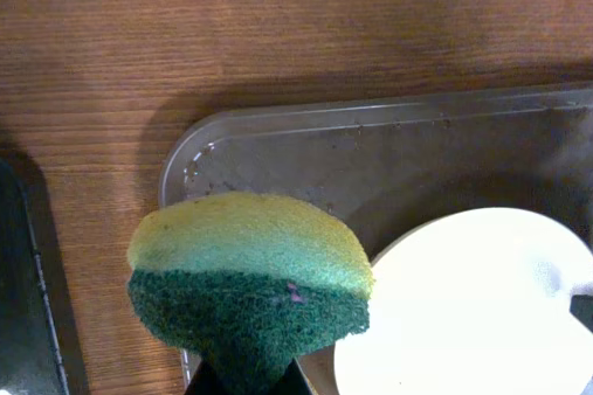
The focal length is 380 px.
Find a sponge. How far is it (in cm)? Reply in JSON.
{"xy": [249, 285], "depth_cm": 7.4}
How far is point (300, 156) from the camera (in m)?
0.235
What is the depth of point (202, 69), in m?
0.221
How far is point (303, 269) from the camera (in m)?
0.076
